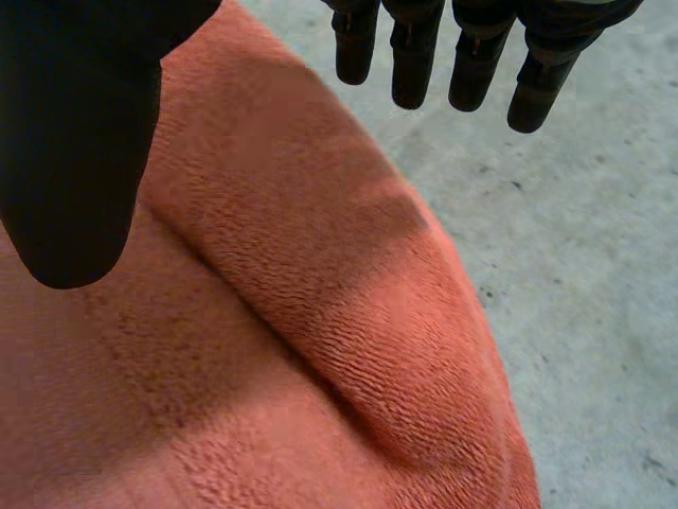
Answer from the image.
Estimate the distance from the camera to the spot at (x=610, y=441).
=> 38.3 cm
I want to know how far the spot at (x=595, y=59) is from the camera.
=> 41.7 cm
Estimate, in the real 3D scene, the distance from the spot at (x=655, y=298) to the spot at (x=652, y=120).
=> 16.9 cm
